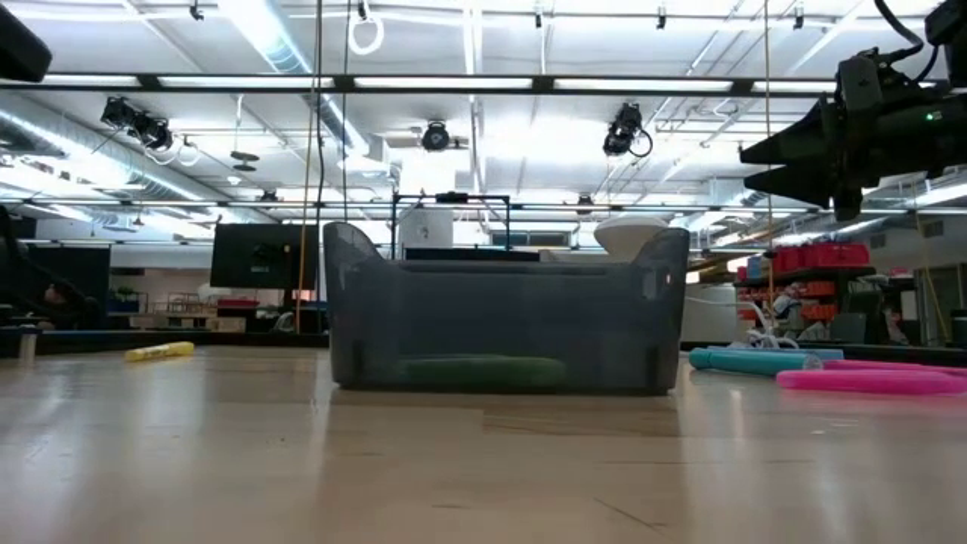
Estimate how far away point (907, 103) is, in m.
0.41
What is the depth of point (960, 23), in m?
0.39
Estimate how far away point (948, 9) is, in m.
0.40
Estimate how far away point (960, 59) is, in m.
0.39
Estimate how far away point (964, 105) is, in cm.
38.3
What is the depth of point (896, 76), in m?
0.41
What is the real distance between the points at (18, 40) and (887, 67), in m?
0.57
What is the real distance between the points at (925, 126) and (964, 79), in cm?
6.7
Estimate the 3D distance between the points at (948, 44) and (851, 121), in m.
0.14
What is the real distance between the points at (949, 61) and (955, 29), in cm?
2.4
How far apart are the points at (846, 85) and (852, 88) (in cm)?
0.5
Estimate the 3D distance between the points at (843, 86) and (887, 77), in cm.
8.2
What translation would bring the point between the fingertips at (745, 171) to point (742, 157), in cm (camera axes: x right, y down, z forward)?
-1.5, -0.8, -2.2
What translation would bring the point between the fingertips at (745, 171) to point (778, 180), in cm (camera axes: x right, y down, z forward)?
3.5, 0.8, 0.4
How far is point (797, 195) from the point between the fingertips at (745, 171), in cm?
5.3
